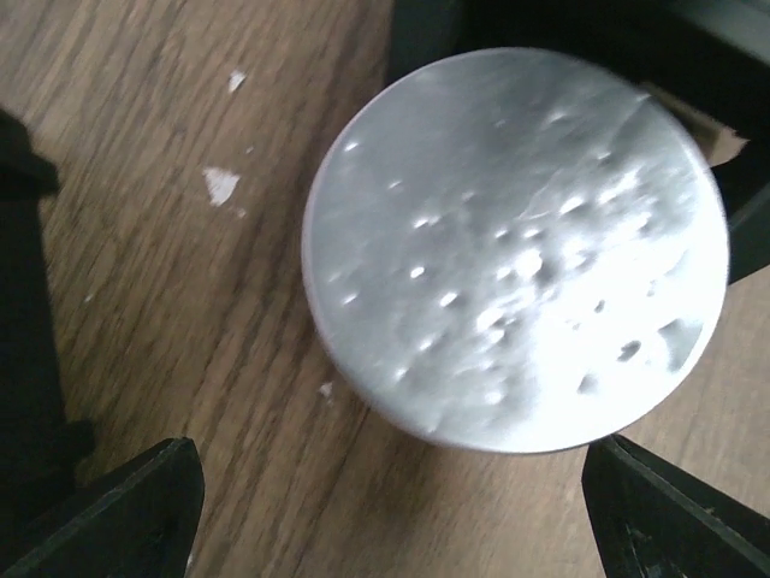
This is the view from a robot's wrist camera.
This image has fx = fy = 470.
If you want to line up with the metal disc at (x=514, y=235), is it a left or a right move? Right
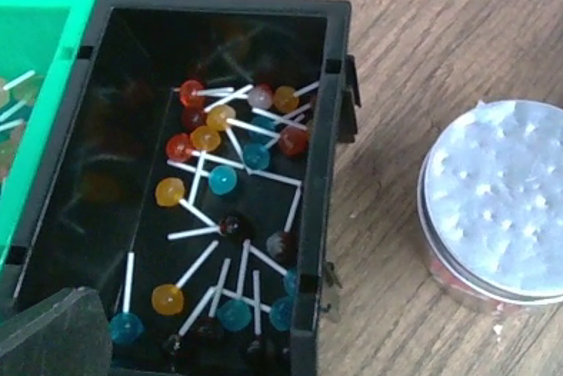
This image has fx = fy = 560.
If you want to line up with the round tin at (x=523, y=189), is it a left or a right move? Right
